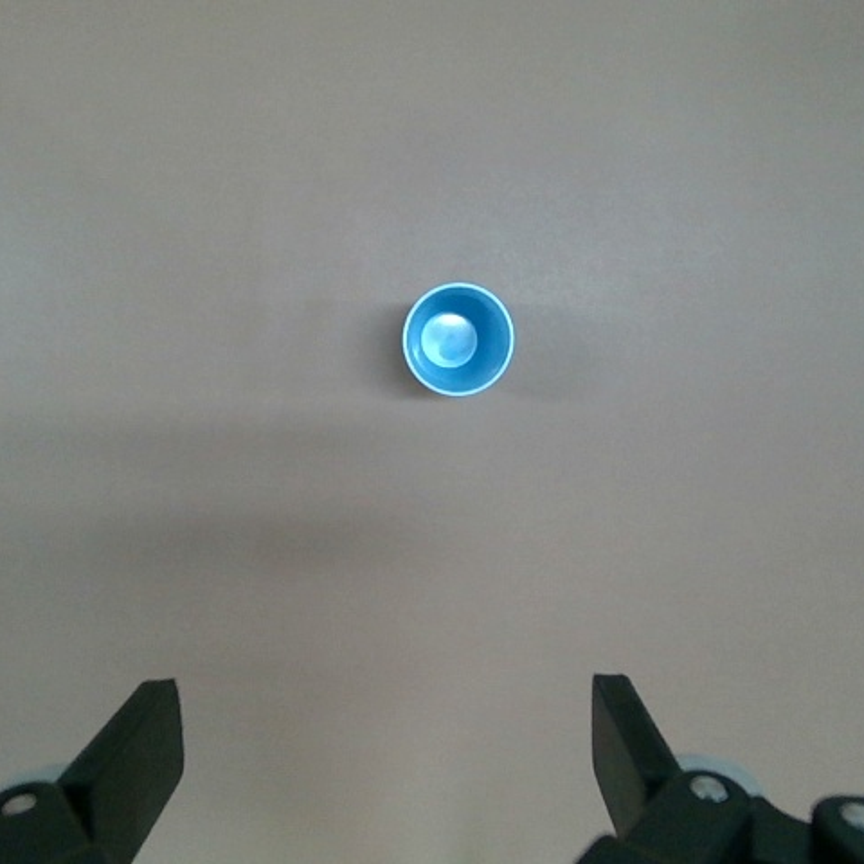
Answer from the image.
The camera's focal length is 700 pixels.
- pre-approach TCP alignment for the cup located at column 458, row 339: right by 3.4cm and up by 8.9cm
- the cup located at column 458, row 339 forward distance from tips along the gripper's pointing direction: 39.9cm
